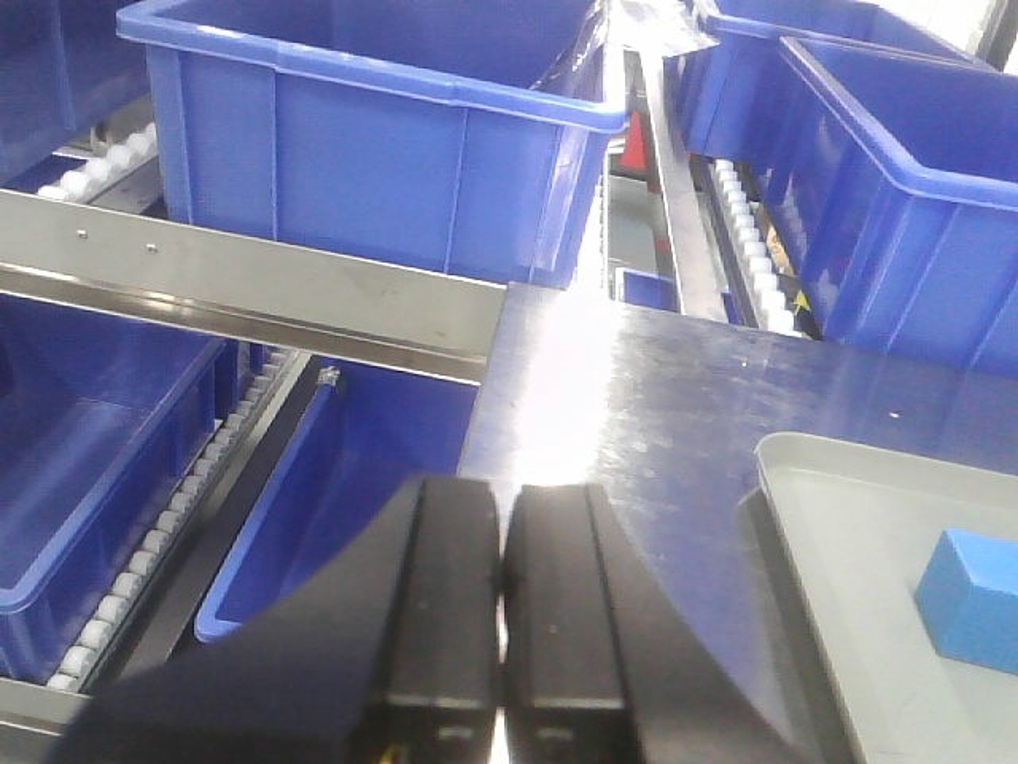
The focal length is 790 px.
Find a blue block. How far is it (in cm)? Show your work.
Pixel: (966, 596)
Opposite edges: (967, 532), (967, 661)
Size in the image = 661 - 532 = 129 px
Real size: about 4.7 cm
Depth = focal length * real size / size in the image = 790 * 4.7 / 129 = 28.8 cm
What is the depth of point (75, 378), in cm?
126.5
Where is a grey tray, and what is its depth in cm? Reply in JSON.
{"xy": [864, 513], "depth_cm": 37.6}
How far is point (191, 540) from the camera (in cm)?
116.6
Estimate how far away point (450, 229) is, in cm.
58.1
